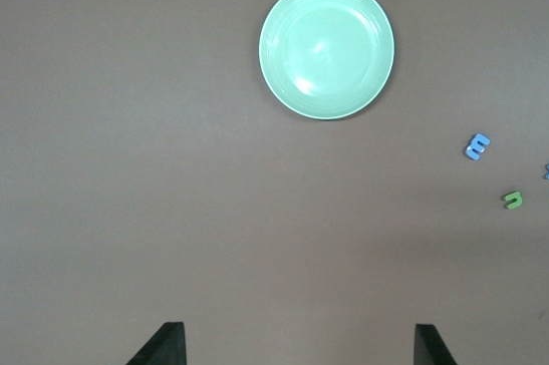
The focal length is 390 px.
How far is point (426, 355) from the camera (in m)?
0.13
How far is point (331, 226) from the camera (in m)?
0.63
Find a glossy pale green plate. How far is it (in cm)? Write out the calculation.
Location: (326, 43)
Opposite edges: (259, 49), (393, 49)
Apparent size = 393 - 259 = 134 px
Real size ~ 19.9 cm
Depth = focal length * real size / apparent size = 390 * 19.9 / 134 = 57.9 cm
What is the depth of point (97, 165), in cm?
63.4
